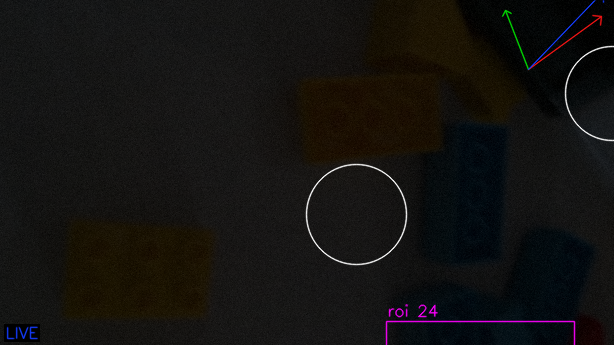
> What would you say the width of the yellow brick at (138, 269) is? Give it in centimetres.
3.1 centimetres
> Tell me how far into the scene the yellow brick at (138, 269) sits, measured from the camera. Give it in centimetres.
16.6 centimetres
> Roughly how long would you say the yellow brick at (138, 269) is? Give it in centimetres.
4.7 centimetres
